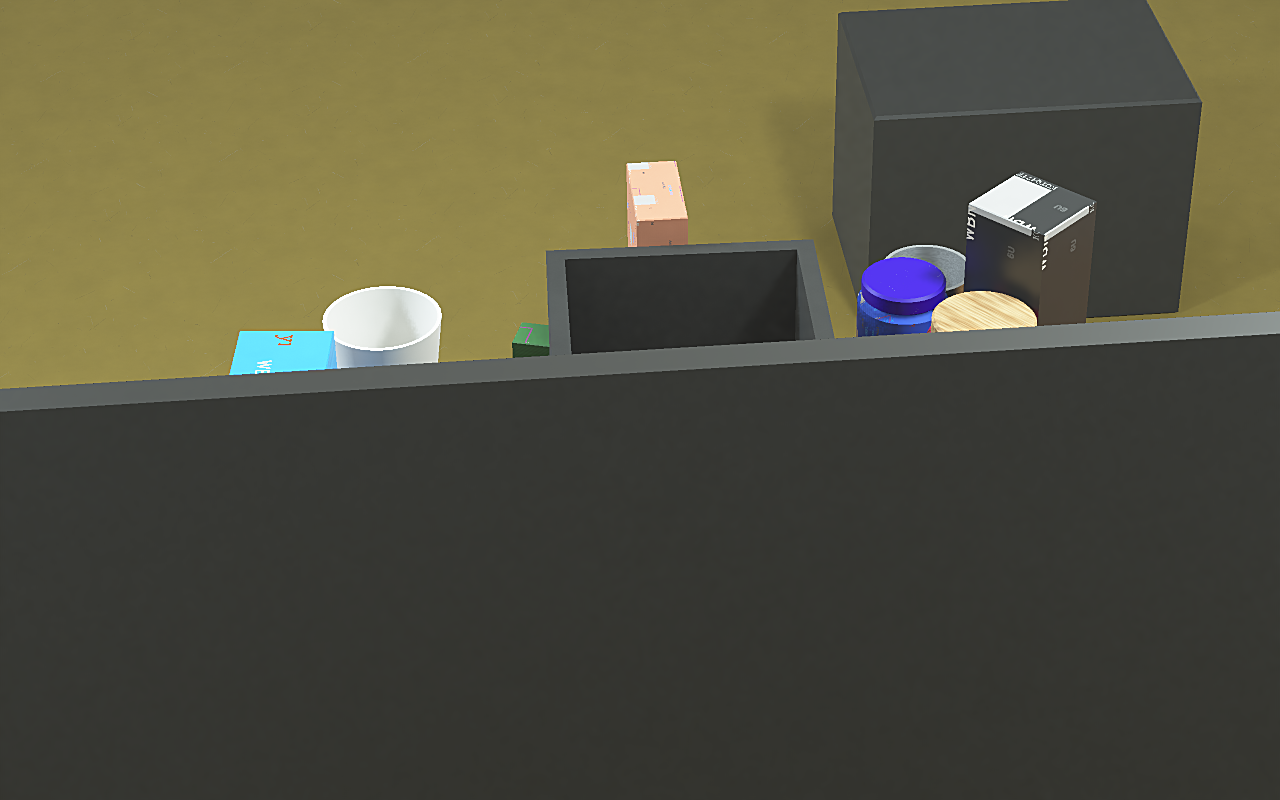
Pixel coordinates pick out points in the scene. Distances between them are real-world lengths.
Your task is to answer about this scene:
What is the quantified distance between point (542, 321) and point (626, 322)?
167.0 cm

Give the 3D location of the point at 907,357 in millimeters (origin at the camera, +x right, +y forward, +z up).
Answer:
(132, 1365, 21)

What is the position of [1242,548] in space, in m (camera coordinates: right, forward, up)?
(0.317, 1.453, -0.078)

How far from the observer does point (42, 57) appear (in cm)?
440.5

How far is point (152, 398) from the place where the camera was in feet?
4.407

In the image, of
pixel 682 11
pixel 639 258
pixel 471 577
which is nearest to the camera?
pixel 471 577

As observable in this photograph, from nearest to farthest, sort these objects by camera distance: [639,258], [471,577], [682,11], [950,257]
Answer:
[471,577], [639,258], [950,257], [682,11]

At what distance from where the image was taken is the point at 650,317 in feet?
6.808

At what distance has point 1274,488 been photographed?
1.433m

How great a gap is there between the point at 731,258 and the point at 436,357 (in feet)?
0.781

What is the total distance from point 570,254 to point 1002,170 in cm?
163.3

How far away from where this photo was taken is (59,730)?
1.450m

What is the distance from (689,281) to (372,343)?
0.855 ft

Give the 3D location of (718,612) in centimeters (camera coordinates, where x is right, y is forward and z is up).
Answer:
(4.1, 144.6, -11.1)

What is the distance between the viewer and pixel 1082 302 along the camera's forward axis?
2.099m

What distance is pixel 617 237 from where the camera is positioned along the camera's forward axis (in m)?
3.921

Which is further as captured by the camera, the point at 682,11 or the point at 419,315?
the point at 682,11

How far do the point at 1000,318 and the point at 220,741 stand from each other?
78.5 cm

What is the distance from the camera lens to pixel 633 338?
2.085 metres

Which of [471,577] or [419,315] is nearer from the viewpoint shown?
[471,577]

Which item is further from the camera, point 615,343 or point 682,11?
point 682,11

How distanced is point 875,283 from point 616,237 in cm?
184.5

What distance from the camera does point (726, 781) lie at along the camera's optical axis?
151.3 centimetres
